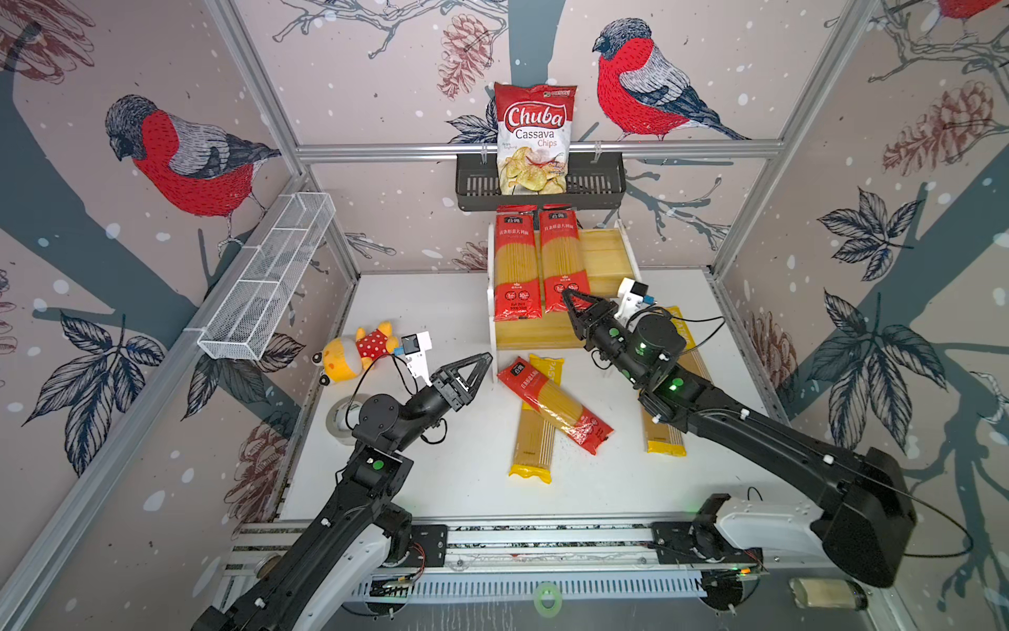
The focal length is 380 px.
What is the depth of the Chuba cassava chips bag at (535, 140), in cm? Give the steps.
True span ~ 24.1 cm
Opposite edges: (535, 84), (535, 195)
Span in the image = 195 - 84 = 111 px
Distance = focal length * true span / span in the image = 380 * 24.1 / 111 = 82.5 cm
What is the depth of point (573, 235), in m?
0.815
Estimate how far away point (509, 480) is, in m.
0.820
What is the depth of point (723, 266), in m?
1.229
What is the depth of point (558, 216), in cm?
84.2
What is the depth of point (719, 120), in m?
0.921
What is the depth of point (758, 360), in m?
1.074
